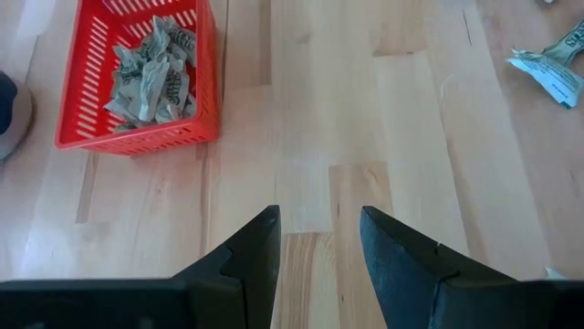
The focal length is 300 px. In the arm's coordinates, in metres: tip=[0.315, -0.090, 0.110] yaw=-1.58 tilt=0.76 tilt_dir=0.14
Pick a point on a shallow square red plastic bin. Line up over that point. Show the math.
Shallow square red plastic bin: pixel (112, 21)
Spot straight below the gripper: (329, 252)
Offset right in the image ≈ -0.190 m
Offset up in the image ≈ 0.205 m
Image right, in the arm's axes = (cos(yaw), sin(yaw)) = (cos(-1.58), sin(-1.58)) = (-0.009, -1.000)
Image up, in the arm's axes = (-sin(yaw), cos(yaw)) = (1.000, -0.009)
Move = offset right * image right + offset up * image up = -0.190 * (-0.009, -1.000) + 0.205 * (1.000, -0.009) = (0.207, 0.188) m
Target = tip + move = (0.315, -0.090) + (0.207, 0.188) = (0.522, 0.098) m
Length of the move = sqrt(0.207^2 + 0.188^2) = 0.280 m
Lined up before moving (within 0.02 m)? 0.280 >= 0.02, so no
